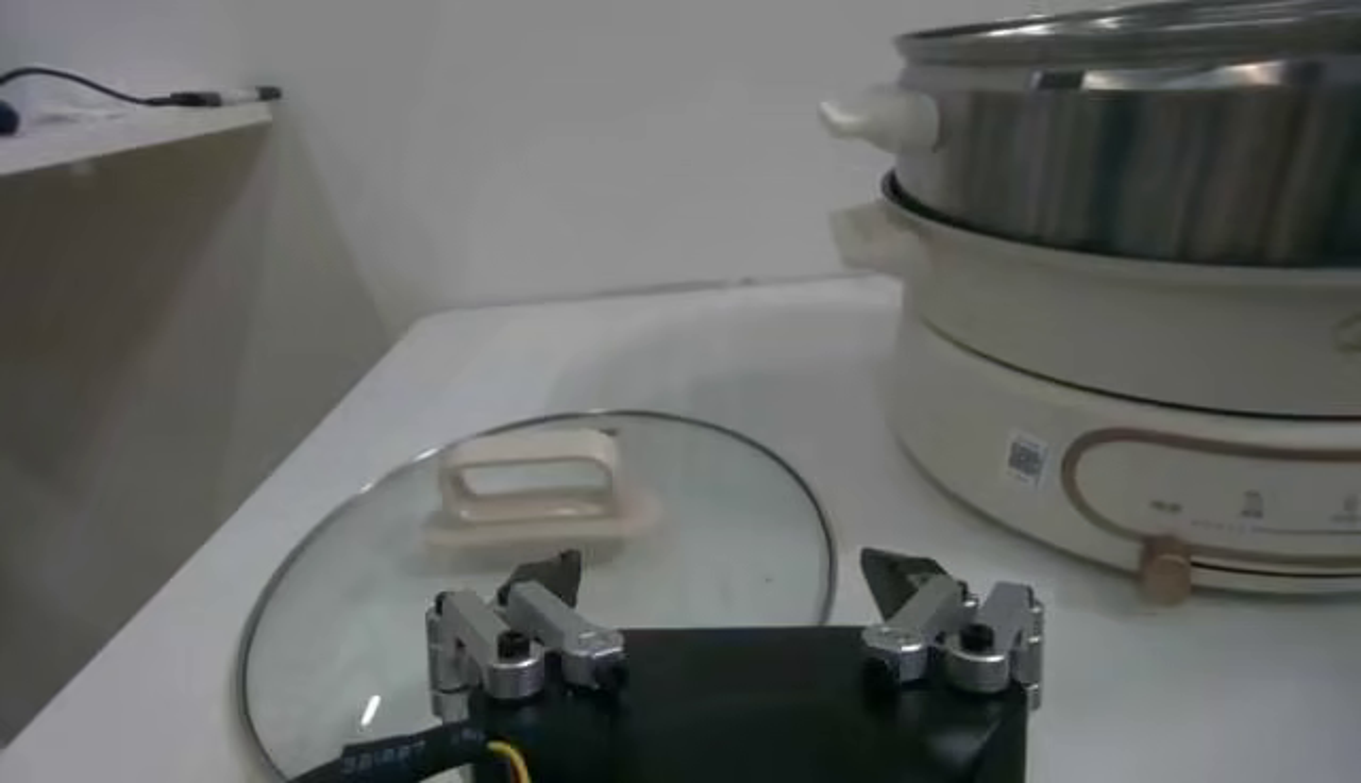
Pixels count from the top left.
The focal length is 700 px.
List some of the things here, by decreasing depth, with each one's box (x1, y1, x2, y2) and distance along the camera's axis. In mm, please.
1. white shelf: [0, 102, 272, 177], 421 mm
2. glass pot lid: [236, 411, 836, 777], 372 mm
3. white electric cooker: [834, 189, 1361, 602], 265 mm
4. stainless steel steamer pot: [821, 0, 1361, 266], 221 mm

